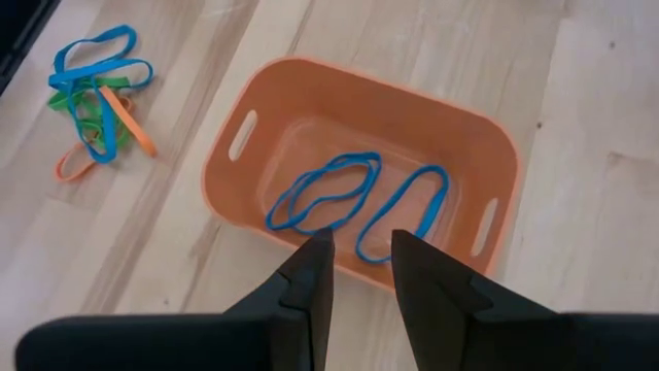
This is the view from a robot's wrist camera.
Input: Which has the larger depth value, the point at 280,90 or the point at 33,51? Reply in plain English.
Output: Between the point at 280,90 and the point at 33,51, the greater distance from the camera belongs to the point at 33,51.
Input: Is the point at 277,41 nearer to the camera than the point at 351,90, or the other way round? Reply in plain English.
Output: The point at 351,90 and the point at 277,41 differ in depth, and the closer of them is the point at 351,90.
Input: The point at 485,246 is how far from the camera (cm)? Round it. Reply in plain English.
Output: Looking through the camera, the point at 485,246 is about 16 cm away.
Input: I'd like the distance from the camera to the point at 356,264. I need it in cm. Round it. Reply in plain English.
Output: The scene depth at the point at 356,264 is 21 cm.
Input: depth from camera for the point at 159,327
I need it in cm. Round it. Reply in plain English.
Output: The camera sees the point at 159,327 at a depth of 3 cm.
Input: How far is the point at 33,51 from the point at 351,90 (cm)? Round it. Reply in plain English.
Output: The Euclidean distance from the point at 33,51 to the point at 351,90 measures 30 cm.
